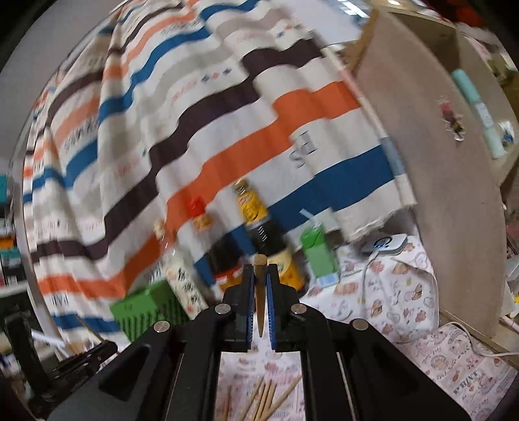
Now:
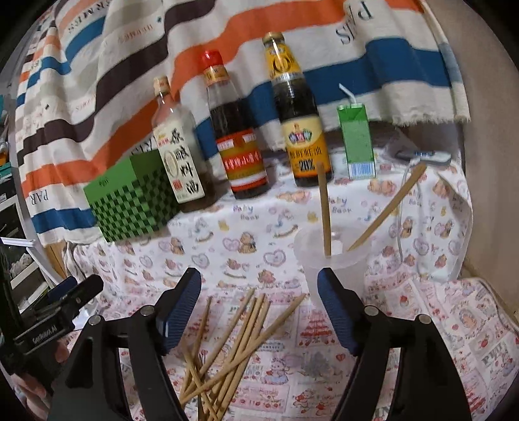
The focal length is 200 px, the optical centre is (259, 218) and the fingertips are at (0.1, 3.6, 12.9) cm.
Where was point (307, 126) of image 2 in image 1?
[279, 260]
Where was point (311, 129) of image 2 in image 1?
[282, 261]
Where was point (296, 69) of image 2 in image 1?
[263, 213]
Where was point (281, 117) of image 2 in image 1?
[258, 251]
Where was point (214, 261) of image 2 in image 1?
[228, 360]
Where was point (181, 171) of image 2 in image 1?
[191, 301]
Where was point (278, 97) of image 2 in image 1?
[253, 240]
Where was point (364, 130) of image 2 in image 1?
[323, 251]
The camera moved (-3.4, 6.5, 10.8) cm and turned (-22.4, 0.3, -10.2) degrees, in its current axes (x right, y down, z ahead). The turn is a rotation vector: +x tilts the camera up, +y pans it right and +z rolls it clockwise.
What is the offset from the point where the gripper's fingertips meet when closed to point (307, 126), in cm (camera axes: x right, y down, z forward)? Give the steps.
Same point in image 1: (279, 260)
Lens distortion: too large to triangulate
Estimated depth ≈ 24.1 cm
Right of the camera ≈ 6.3 cm
Down from the camera ≈ -12.3 cm
From the fingertips = (right, down, depth) - fingertips = (6.3, -12.3, 24.1) - (0.1, 3.6, 12.9) = (6.2, -15.9, 11.2) cm
Between the fingers? no
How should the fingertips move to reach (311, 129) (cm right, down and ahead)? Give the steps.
Same point in image 1: (282, 261)
Lens distortion: too large to triangulate
Estimated depth ≈ 24.2 cm
Right of the camera ≈ 6.9 cm
Down from the camera ≈ -11.9 cm
From the fingertips = (right, down, depth) - fingertips = (6.9, -11.9, 24.2) - (0.1, 3.6, 12.9) = (6.8, -15.5, 11.3) cm
Between the fingers? no
